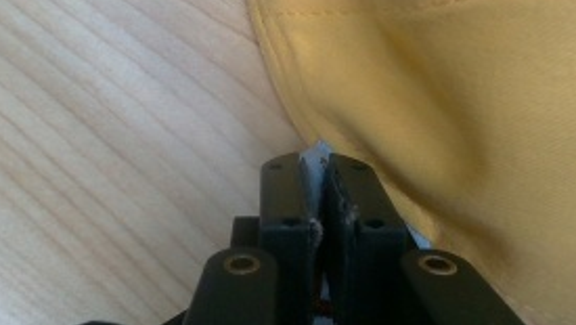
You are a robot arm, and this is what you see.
### Estimate the distance between the camera and the surface at x=42, y=34. Round it.
Roughly 12 cm.

### Looking at this photo, what's the depth of the surface at x=42, y=114? Round it.
Roughly 11 cm.

### Estimate the distance between the camera and the surface at x=267, y=66. Round it.
Roughly 14 cm.

### Can you tell how far the surface at x=47, y=240 is from the camera? Round it.
Roughly 10 cm.

